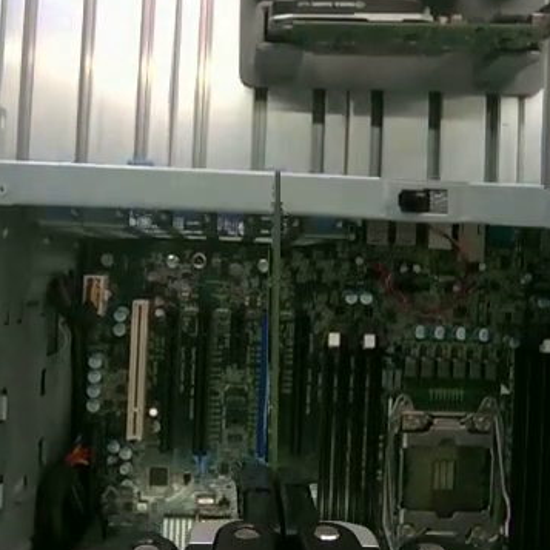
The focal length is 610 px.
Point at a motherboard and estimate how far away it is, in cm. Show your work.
Pixel: (402, 321)
Endpoints: (78, 377), (514, 388)
Apparent size = √((514 − 78)² + (388 − 377)²) = 436 px
Real size ≈ 27.9 cm
Distance = focal length × real size / apparent size = 610 × 27.9 / 436 = 39.0 cm
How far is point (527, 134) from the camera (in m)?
0.415
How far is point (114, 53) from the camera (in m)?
0.407
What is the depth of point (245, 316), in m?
0.386
